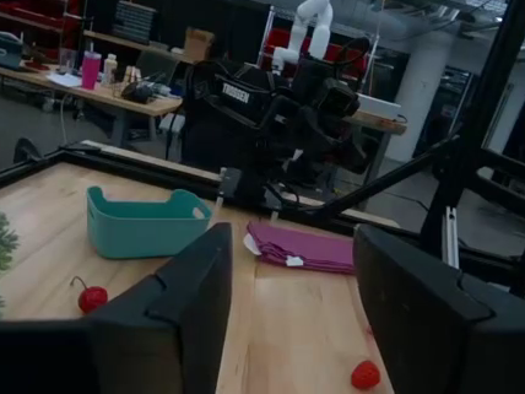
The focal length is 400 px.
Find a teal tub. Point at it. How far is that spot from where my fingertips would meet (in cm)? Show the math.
Where the fingertips would meet: pixel (293, 246), depth: about 11.0 cm
Teal tub: pixel (135, 228), depth: about 45.4 cm
Ahead = object depth - fingertip depth = 45.4 - 11.0 = 34.4 cm
Right of the fingertips: about -14.9 cm
Down from the fingertips: about 4.1 cm
Distance = sqrt(ahead^2 + right^2 + down^2) = sqrt(34.4^2 + (-14.9)^2 + 4.1^2) = 37.7 cm
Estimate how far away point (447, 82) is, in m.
4.71
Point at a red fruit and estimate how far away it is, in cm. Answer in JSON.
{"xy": [367, 376], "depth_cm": 37.6}
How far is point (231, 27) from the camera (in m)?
3.98
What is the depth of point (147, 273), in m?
0.46
